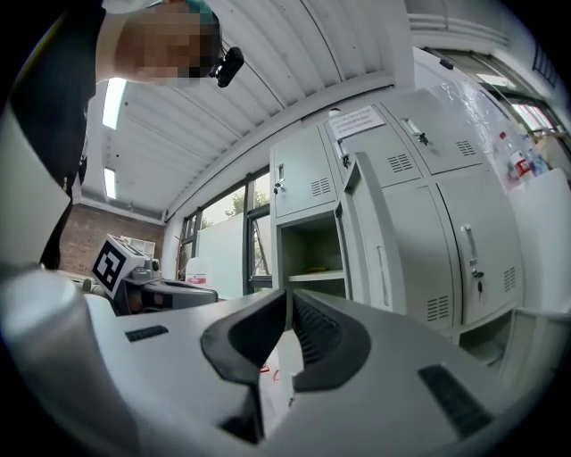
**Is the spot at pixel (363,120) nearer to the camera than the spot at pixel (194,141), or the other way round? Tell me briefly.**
The spot at pixel (363,120) is in front.

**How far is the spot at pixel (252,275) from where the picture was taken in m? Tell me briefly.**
It's about 1.54 m away.

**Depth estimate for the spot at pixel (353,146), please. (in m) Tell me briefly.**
Around 0.45 m.

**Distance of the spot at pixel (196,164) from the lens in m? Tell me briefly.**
2.06 m, roughly.

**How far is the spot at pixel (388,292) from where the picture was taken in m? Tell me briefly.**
The spot at pixel (388,292) sits about 0.13 m away.

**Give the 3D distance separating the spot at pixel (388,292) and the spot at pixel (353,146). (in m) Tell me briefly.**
approx 0.51 m

